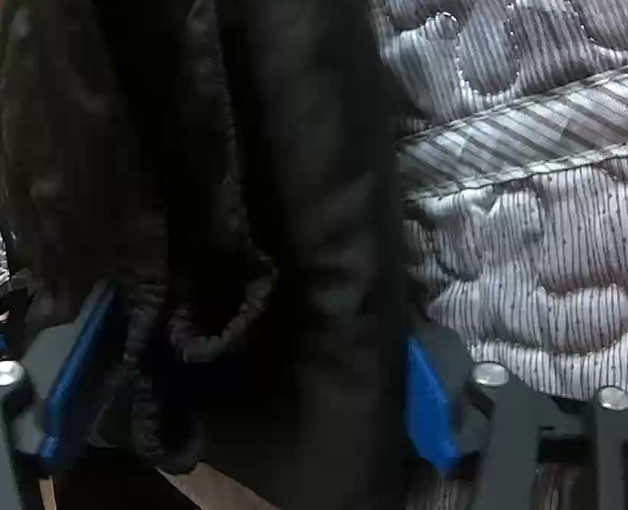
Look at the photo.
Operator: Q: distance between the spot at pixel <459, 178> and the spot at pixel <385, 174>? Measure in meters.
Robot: Close to 0.021 m.
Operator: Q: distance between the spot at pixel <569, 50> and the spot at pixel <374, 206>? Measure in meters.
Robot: Close to 0.054 m.
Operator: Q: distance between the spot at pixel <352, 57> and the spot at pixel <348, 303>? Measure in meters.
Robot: Close to 0.054 m.
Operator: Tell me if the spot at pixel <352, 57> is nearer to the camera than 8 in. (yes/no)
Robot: yes
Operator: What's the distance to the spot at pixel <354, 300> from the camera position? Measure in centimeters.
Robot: 9.7 cm or so.
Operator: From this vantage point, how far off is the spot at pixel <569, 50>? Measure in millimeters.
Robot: About 77 mm.
